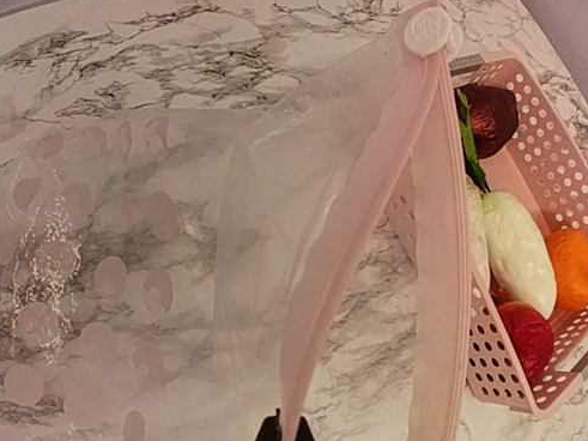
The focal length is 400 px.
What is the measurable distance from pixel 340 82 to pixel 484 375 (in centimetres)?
29.8

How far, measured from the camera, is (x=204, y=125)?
33.9 centimetres

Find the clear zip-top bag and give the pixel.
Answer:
[108, 288]

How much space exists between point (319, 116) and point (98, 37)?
9.26 inches

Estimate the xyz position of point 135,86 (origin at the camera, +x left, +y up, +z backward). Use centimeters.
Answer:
(14.3, 12.2, -33.6)

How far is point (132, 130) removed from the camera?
0.323 meters

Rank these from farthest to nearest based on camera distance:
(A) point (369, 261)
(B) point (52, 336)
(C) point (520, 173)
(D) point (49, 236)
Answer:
(C) point (520, 173)
(A) point (369, 261)
(D) point (49, 236)
(B) point (52, 336)

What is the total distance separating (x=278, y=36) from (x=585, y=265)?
0.386 metres

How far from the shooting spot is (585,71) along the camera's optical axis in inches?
20.28

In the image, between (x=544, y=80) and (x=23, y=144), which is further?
(x=544, y=80)

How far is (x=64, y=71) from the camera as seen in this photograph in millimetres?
324

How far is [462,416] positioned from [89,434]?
309 mm

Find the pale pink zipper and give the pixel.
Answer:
[424, 239]

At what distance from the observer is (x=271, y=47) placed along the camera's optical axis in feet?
1.260

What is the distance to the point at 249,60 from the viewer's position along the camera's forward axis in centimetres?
37.3

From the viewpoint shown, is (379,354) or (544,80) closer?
(379,354)

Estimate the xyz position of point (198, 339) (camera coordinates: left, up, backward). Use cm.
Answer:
(7.0, -8.8, -28.4)

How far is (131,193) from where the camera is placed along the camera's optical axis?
1.003 feet

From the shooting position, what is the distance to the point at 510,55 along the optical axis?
13.93 inches
